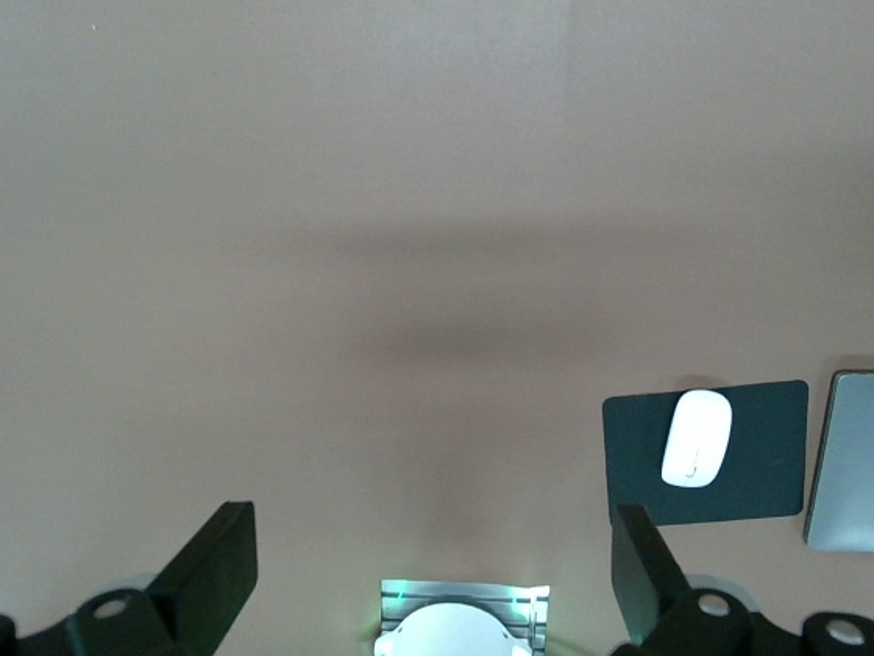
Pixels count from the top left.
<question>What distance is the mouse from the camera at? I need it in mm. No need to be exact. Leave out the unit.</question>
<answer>600</answer>
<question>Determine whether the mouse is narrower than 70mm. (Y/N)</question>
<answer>Y</answer>
